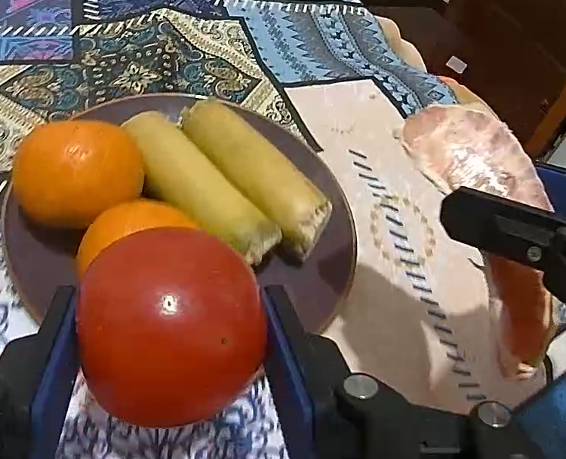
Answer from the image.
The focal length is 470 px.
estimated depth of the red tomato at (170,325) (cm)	9.3
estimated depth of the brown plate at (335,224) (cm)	27.4
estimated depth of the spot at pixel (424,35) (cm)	189.7
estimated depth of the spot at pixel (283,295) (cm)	11.6
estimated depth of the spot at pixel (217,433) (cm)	19.9
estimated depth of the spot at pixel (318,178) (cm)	29.1
